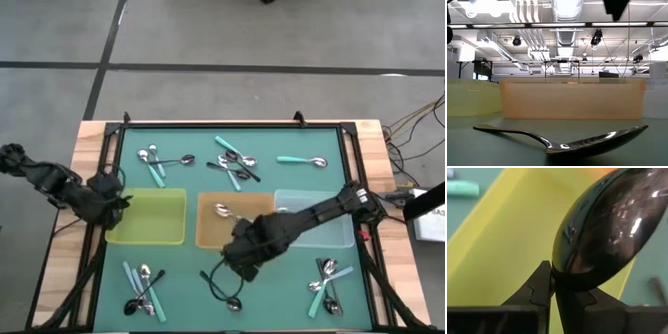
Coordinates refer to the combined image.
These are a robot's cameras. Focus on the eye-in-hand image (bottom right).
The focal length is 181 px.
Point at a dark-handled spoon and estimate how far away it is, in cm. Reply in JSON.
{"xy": [610, 224], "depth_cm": 6.4}
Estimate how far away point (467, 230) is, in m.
0.208
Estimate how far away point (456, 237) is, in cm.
19.3
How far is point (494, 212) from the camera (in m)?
0.252
